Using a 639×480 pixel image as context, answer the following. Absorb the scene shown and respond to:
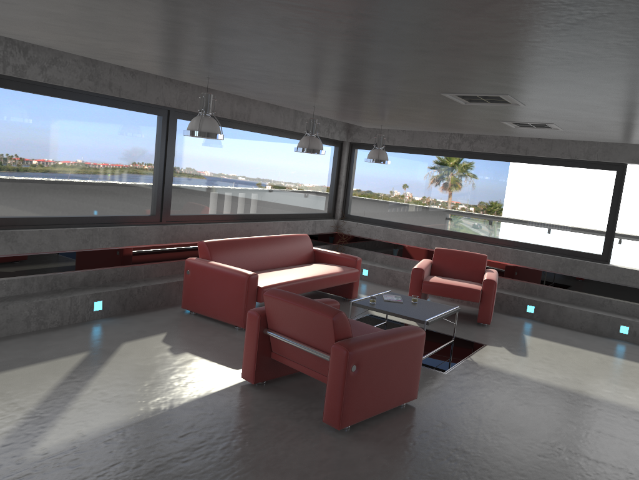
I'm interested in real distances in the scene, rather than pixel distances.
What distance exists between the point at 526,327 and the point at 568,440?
3614mm

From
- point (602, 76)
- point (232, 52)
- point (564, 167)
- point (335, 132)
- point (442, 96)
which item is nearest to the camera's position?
point (602, 76)

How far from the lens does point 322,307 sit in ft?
13.8

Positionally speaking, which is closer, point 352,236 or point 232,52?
point 232,52

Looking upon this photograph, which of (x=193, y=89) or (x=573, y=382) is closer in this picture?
(x=573, y=382)

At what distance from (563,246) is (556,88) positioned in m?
5.36

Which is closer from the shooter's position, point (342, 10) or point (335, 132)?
point (342, 10)

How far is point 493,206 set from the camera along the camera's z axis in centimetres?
920

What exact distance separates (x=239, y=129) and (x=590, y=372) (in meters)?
5.60

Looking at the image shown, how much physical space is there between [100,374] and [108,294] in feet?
5.55

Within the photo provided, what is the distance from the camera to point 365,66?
12.6 feet

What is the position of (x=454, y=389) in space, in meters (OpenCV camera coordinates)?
(1.27, 1.40, 5.20)

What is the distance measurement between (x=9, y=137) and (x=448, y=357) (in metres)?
5.10

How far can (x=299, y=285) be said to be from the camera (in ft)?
22.5

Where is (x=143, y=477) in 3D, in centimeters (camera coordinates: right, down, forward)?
(-104, 140, 327)

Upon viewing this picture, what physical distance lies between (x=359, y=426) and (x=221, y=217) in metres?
4.60

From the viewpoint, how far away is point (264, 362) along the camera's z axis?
475cm

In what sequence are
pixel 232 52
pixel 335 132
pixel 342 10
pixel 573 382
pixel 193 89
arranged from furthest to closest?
1. pixel 335 132
2. pixel 193 89
3. pixel 573 382
4. pixel 232 52
5. pixel 342 10

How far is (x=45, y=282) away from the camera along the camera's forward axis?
5.89m

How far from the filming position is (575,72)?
3.29 m

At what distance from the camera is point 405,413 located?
4.56 m

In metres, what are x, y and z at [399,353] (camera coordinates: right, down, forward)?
(0.64, 0.90, 4.42)

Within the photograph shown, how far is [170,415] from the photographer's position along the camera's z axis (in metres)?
4.07
